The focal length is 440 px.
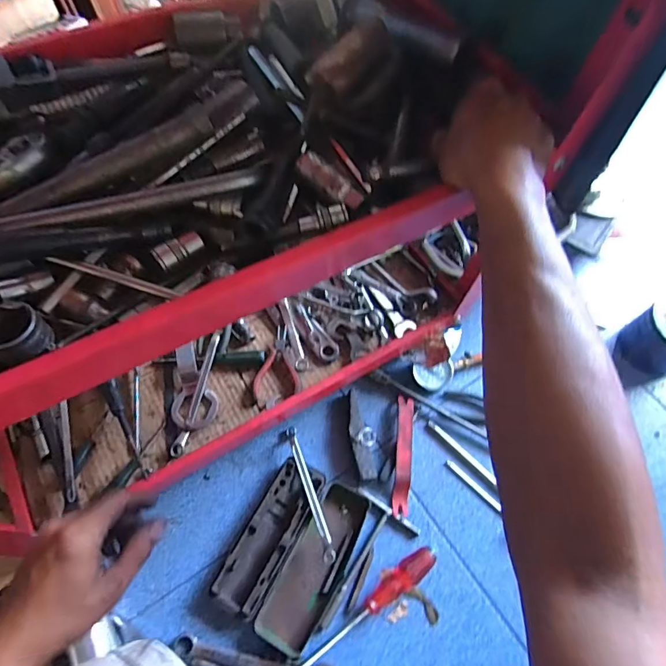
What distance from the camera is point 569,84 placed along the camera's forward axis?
0.374m

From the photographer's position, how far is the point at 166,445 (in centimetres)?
58.3

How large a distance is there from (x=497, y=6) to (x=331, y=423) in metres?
0.530

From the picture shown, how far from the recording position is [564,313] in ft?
0.868

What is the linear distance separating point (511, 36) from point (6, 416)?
0.510 m

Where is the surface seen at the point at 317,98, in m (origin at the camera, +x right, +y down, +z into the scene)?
(-0.013, -0.196, 0.371)

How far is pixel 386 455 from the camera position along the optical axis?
0.634 m

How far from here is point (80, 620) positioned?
11.88 inches

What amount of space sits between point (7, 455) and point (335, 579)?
0.435 metres

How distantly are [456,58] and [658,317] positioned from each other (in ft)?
1.706

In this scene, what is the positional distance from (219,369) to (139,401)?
0.370 feet

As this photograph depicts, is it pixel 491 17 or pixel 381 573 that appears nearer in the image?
pixel 491 17

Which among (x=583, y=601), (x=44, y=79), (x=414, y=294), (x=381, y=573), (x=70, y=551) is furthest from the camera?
(x=414, y=294)

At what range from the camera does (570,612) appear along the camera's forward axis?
0.720ft

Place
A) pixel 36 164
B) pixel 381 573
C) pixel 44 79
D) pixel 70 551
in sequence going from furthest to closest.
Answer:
pixel 381 573 > pixel 44 79 > pixel 36 164 > pixel 70 551

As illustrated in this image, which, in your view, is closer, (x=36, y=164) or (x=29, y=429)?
(x=36, y=164)

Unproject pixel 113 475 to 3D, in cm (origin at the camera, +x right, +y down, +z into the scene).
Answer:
(-27.8, 18.1, 56.3)

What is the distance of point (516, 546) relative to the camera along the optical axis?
259 millimetres

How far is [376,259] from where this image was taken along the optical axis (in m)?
0.711

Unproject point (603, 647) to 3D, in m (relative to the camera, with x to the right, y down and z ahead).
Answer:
(0.123, 0.144, 0.202)

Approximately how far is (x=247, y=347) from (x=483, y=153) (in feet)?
1.444

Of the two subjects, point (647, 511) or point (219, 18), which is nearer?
point (647, 511)

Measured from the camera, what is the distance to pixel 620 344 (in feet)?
2.405
